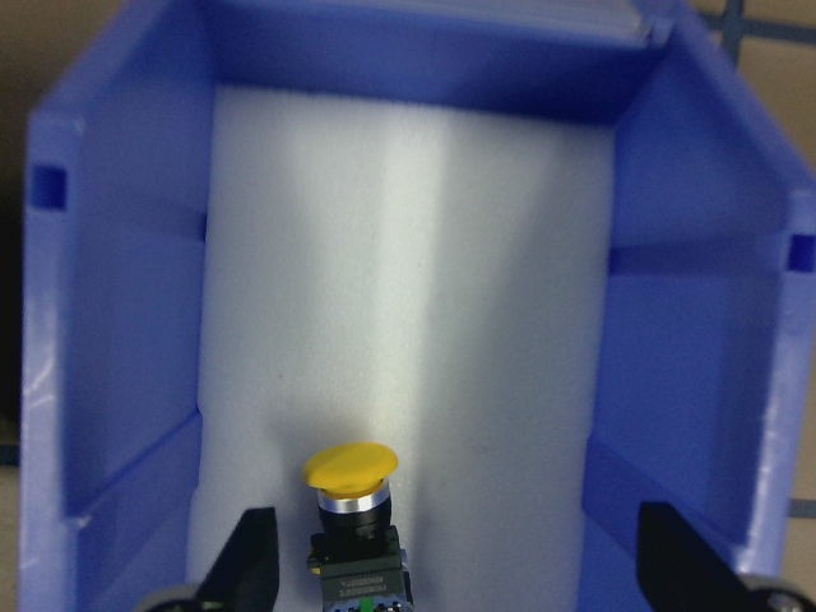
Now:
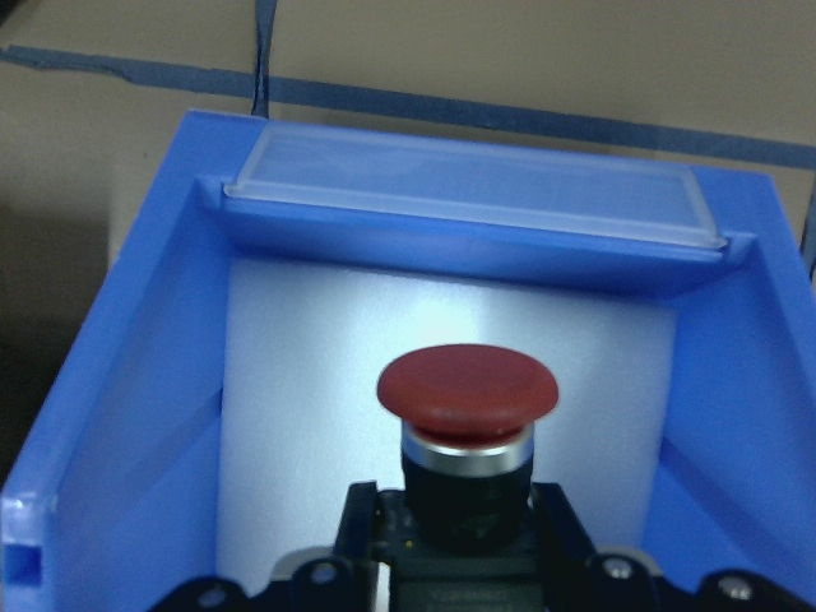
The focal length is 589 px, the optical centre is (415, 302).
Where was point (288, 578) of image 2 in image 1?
on the gripper
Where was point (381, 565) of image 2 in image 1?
on the gripper
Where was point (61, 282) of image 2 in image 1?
hidden
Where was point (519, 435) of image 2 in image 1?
moved
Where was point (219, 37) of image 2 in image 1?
out of view
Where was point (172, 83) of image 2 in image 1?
out of view
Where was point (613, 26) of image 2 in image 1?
out of view
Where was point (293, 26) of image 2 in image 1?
out of view
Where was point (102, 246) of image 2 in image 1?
hidden
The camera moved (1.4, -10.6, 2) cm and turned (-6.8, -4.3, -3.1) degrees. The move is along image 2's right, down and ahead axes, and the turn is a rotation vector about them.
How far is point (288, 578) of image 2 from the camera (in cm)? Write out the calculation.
In image 1: it moves with the camera, so can't triangulate
Estimated depth ≈ 10.8 cm
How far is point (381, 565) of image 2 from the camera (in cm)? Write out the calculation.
In image 1: it moves with the camera, so can't triangulate
Estimated depth ≈ 11.8 cm
